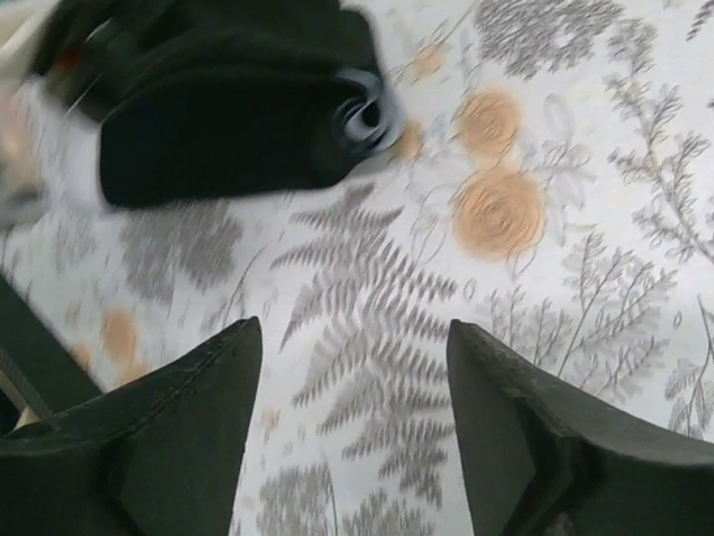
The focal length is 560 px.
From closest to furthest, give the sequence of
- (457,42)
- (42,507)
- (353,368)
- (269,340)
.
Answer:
(42,507) < (457,42) < (353,368) < (269,340)

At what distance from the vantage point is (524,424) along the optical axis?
0.08 meters

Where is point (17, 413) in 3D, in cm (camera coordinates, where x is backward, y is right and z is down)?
(-34.2, -20.8, 8.9)

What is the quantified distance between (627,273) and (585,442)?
18.0 centimetres

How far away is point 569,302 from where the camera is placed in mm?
239

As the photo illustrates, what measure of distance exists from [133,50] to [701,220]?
21.4 centimetres

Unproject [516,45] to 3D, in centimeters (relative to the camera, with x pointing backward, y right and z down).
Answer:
(-24.7, 7.0, -9.8)

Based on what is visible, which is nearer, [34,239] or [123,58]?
[123,58]

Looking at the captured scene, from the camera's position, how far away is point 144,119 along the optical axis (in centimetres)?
31.6

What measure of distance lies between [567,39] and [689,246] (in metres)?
0.10

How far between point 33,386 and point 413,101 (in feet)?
0.86

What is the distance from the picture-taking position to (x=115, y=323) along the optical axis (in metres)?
0.35

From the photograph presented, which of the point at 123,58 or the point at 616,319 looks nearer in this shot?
the point at 123,58

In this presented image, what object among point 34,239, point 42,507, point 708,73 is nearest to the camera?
point 42,507

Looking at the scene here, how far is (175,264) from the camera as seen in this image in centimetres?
32.7

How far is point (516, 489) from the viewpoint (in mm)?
87

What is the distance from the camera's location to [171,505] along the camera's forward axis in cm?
8.7

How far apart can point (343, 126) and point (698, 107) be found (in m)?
0.14

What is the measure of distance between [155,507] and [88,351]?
0.31 m

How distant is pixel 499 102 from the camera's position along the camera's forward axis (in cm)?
25.0

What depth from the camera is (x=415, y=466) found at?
10.52 inches

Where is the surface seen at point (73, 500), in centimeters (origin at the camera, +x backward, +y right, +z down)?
(-5.7, -2.9, 2.4)

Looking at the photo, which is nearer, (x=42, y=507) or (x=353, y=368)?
(x=42, y=507)
